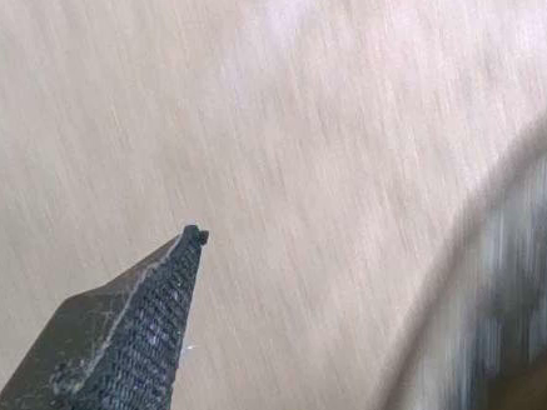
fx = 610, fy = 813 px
Operator: Given 100 cm, is the point at (x=92, y=14) nearer the camera than that? True or false?
Robot: True.
Operator: Give me the depth of the point at (x=433, y=98). In cm, please. Roughly is fine. Just the number.
Robot: 55
Operator: depth of the point at (x=9, y=74)
In cm, please. Roughly is fine. Just the number.
Robot: 50
Operator: distance from camera to the point at (x=347, y=149)? In cm, please. Roughly is fine. Just the number.
Robot: 50
Operator: Please report the distance between the lens and the point at (x=402, y=188). In cm, please. Roughly is fine. Just the number.
Robot: 49
Operator: The point at (x=388, y=144) — depth? In cm, please. Roughly is fine. Just the number.
Robot: 51
Operator: What's the z-distance of the point at (x=234, y=43) from the camera? In cm, please. Roughly is fine. Just the number.
Robot: 55
Operator: If you stretched a string from the point at (x=433, y=98) straight to the point at (x=92, y=14), how long would it be? In cm, please. Roughly is fine. Just the number.
Robot: 31
